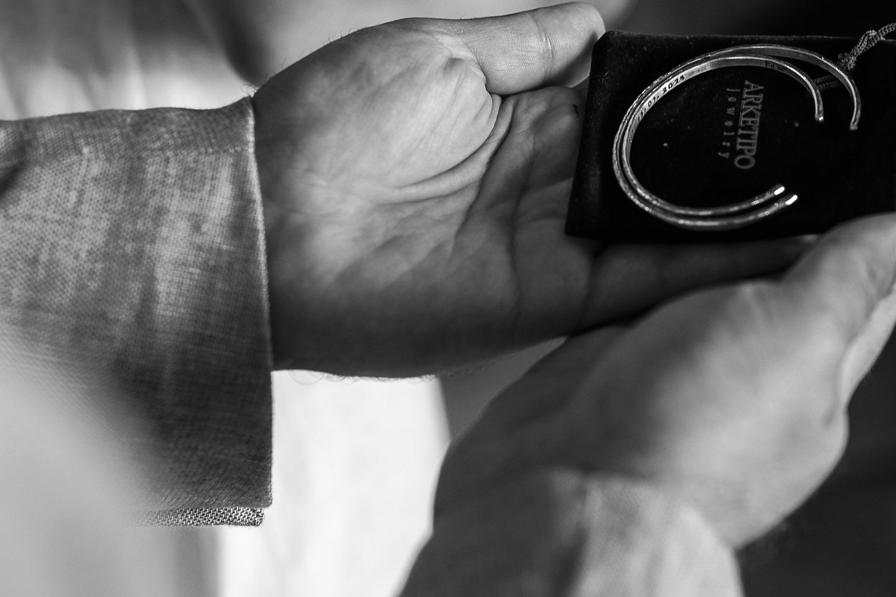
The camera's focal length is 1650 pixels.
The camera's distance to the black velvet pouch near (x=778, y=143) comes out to 453 millimetres.
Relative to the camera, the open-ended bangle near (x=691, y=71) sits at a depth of 476 millimetres.
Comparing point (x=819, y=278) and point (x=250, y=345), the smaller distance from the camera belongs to point (x=819, y=278).
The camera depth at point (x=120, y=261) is 447 millimetres.
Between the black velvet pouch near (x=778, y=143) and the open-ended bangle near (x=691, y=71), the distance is 39 millimetres.
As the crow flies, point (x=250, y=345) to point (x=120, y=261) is 42 millimetres.
